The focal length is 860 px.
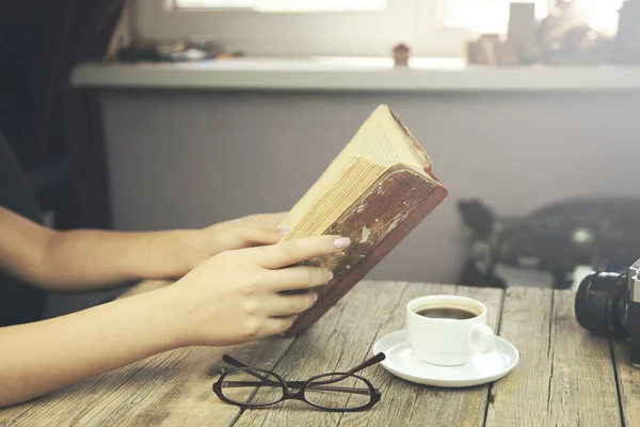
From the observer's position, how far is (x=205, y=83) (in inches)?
86.8

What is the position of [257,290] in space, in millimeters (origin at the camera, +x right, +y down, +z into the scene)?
(-63, 79, 872)

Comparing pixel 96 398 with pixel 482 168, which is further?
pixel 482 168

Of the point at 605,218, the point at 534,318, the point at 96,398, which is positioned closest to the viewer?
the point at 96,398

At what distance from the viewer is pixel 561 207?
212 centimetres

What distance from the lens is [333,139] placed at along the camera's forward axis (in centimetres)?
225

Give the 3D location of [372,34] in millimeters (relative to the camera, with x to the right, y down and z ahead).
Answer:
(145, -490, 2354)

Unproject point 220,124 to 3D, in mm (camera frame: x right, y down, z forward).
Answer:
(-270, -241, 2320)

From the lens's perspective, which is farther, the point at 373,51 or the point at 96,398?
the point at 373,51

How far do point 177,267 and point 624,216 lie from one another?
128cm

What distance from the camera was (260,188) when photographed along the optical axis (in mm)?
2334

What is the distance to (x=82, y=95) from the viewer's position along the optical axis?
234cm

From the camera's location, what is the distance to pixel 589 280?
1030mm

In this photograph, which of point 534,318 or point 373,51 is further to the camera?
point 373,51

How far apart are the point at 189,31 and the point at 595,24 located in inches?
44.0

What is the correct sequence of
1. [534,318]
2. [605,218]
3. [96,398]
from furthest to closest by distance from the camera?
1. [605,218]
2. [534,318]
3. [96,398]

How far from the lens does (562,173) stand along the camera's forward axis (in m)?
2.14

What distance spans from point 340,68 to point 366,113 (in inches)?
5.7

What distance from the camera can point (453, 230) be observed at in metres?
2.24

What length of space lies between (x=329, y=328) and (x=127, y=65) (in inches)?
57.5

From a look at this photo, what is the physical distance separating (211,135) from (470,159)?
70 centimetres

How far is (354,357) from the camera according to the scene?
97cm

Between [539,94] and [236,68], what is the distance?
757mm
